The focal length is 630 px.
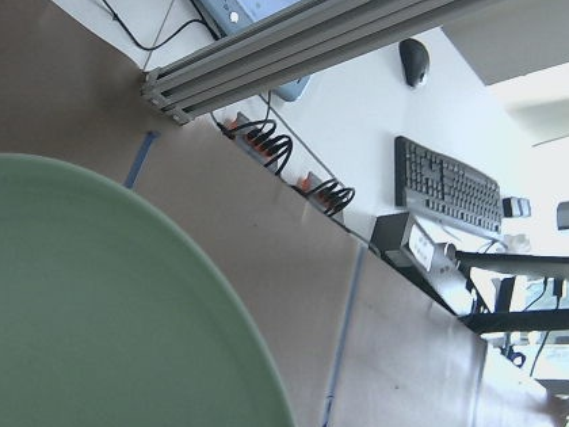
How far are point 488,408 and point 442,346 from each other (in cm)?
18.6

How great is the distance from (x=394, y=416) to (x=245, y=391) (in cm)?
85.3

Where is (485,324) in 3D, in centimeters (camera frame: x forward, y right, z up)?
(126.1, 39.2, -21.6)

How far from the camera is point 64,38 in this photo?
621 mm

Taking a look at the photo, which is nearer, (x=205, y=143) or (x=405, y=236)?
(x=205, y=143)

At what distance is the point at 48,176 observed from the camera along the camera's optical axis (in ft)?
0.566

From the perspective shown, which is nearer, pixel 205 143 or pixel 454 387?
pixel 205 143

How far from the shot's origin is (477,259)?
1.226 meters

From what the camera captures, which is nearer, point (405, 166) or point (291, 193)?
point (291, 193)

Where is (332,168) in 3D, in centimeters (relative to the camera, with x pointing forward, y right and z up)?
(110.4, 8.4, 7.9)

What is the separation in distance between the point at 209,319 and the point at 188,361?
0.013 m

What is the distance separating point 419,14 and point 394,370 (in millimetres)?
635

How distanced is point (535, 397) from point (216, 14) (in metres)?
1.010

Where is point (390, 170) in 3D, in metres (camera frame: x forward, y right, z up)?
(1.247, 0.209, 0.086)

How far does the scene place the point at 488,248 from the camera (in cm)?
148.9

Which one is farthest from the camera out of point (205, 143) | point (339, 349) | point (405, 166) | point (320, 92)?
point (405, 166)

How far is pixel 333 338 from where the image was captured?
2.908ft

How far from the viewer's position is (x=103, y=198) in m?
0.174

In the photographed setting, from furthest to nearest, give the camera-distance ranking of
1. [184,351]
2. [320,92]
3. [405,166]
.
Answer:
1. [405,166]
2. [320,92]
3. [184,351]

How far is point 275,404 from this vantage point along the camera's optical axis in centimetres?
16.7

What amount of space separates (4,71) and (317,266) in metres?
0.480

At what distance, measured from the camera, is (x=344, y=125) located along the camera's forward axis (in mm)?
1149

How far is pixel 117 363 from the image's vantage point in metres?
0.180
